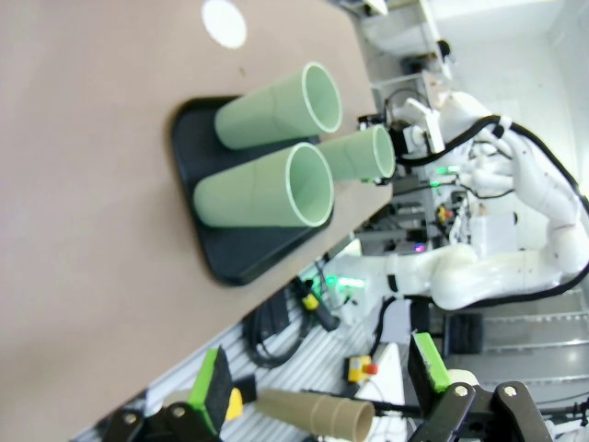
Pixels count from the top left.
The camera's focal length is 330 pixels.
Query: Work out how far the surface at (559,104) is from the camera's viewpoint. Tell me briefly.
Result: It's about 3.06 m away.
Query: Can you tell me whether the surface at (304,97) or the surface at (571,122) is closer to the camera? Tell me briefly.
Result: That's the surface at (304,97).
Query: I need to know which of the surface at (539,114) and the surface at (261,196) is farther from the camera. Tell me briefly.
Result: That's the surface at (539,114).
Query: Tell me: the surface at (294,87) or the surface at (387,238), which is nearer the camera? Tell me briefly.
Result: the surface at (294,87)
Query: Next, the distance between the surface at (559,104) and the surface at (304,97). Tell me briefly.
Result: I'd say 4.52 m.
